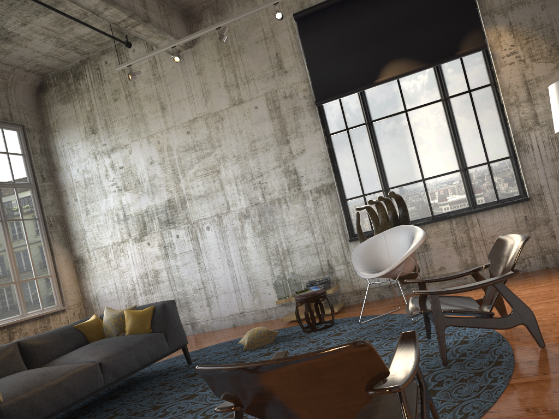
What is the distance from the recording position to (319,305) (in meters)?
7.12

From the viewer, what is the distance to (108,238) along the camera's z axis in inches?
345

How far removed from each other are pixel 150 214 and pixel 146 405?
449 centimetres

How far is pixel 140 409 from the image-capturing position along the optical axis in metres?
4.42

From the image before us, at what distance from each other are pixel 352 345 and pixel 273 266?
6.10 meters

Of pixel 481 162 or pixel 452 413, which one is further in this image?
pixel 481 162

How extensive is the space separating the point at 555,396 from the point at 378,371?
4.97ft

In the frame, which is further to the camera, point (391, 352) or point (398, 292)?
point (398, 292)

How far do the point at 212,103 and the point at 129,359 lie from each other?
4.57 metres

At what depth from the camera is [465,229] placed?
6767 mm

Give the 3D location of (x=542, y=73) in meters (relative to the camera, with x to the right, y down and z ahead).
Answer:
(3.46, -1.99, 6.37)

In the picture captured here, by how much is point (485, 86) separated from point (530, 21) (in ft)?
3.13

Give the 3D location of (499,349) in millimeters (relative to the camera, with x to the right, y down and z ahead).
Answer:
(1662, 941, 3661)

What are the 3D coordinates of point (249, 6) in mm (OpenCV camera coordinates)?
(-471, -3460, 7664)

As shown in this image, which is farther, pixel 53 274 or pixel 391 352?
pixel 53 274

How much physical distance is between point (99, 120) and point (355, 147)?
183 inches

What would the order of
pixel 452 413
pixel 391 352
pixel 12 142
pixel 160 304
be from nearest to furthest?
pixel 452 413, pixel 391 352, pixel 160 304, pixel 12 142

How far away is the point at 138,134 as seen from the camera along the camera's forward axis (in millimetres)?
8454

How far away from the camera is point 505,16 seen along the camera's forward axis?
21.2 ft

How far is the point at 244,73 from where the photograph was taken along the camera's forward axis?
25.4ft

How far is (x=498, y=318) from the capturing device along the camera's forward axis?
11.6 feet

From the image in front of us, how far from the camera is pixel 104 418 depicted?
174 inches

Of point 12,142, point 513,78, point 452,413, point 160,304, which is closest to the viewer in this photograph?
point 452,413
